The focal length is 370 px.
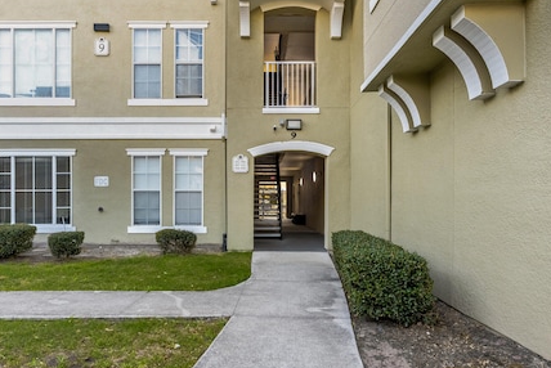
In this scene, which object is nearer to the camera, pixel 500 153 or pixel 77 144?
pixel 500 153

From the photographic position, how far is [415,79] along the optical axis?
17.6 feet

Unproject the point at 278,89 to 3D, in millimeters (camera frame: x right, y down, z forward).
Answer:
(87, -2426, 9647)

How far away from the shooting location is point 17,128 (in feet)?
32.2

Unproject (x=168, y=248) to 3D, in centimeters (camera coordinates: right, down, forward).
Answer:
(-254, 155, 872)

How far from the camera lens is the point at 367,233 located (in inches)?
278

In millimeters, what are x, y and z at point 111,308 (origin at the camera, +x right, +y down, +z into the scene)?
(-2151, 1637, 4808)

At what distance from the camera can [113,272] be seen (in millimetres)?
6803

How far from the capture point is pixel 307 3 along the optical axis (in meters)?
9.29

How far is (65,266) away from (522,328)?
7471mm

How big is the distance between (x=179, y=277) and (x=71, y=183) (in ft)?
17.3

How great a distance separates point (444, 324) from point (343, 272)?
5.12ft

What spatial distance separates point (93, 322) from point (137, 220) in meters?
5.82

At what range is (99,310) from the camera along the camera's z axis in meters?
4.70

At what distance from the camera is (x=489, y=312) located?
395 cm

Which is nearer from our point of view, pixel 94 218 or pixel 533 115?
pixel 533 115

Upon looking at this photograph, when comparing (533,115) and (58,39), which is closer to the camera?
(533,115)

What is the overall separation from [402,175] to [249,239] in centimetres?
441

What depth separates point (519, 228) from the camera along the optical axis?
3529 mm

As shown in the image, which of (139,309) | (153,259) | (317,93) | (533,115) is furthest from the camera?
(317,93)

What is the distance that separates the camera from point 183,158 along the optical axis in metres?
9.90

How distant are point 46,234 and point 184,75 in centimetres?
557

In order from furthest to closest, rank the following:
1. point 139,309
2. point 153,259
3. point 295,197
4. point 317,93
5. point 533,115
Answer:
point 295,197 → point 317,93 → point 153,259 → point 139,309 → point 533,115
